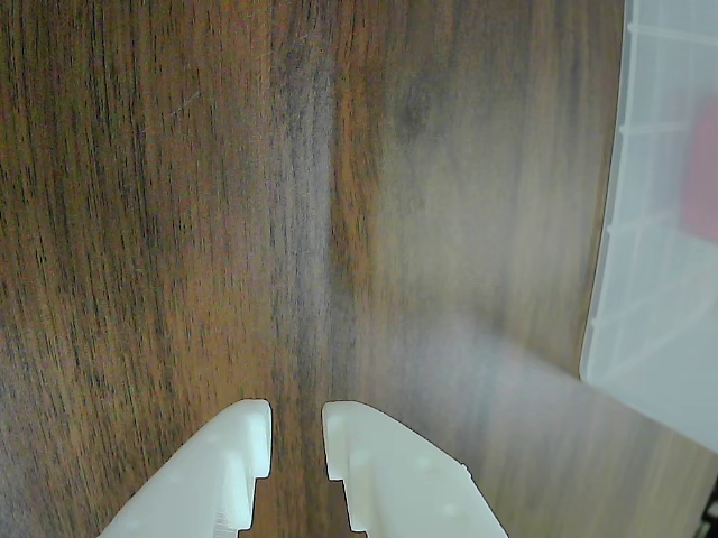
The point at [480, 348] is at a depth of 7.6 inches.
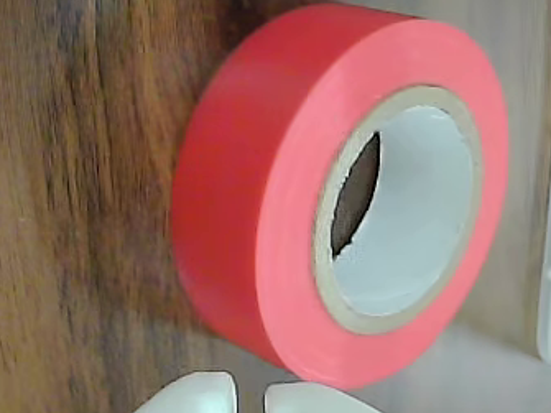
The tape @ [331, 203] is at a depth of 4.9 inches.
